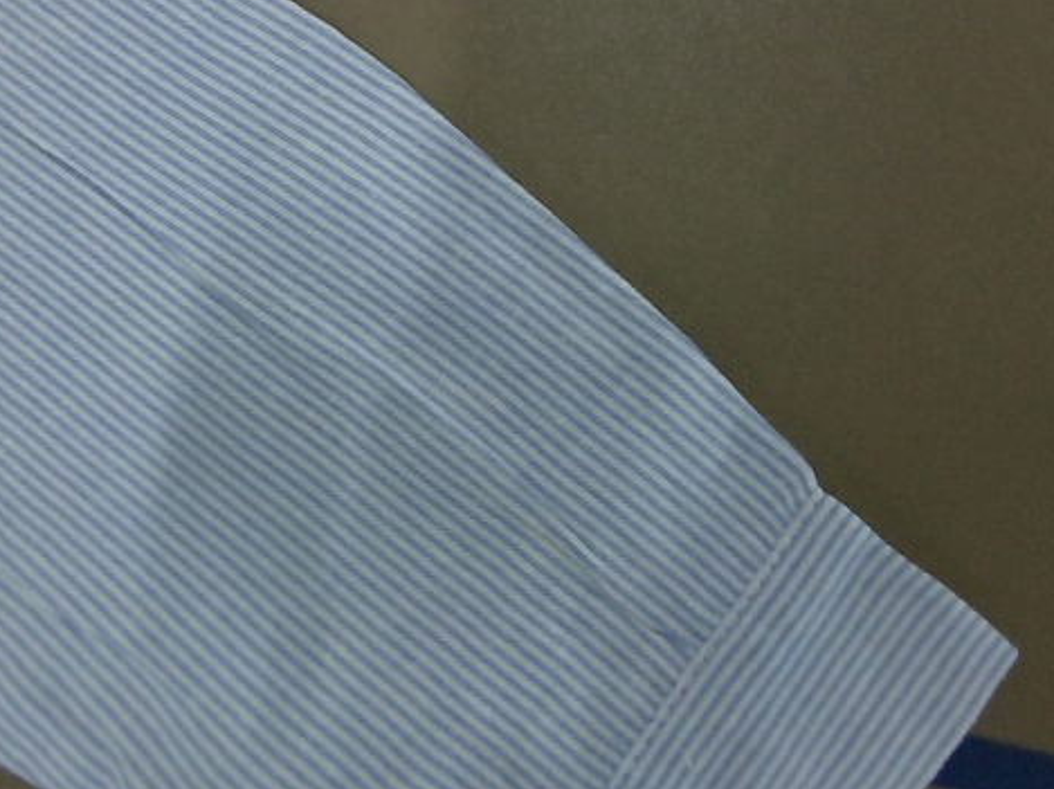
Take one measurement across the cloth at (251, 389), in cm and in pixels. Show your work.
Physical size ≈ 14.2 cm
Opposite edges: (0, 763), (437, 114)
Size in the image = √((437 - 0)² + (763 - 114)²) = 782 px
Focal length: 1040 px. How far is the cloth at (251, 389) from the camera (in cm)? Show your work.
Depth = focal length × physical size / size in the image = 1040 × 14.2 / 782 = 18.9 cm
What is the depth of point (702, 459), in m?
0.185
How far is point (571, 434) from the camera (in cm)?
18.7
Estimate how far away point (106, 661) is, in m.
0.188
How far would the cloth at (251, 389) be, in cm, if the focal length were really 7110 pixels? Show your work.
Depth = focal length × physical size / size in the image = 7110 × 14.2 / 782 = 129.1 cm
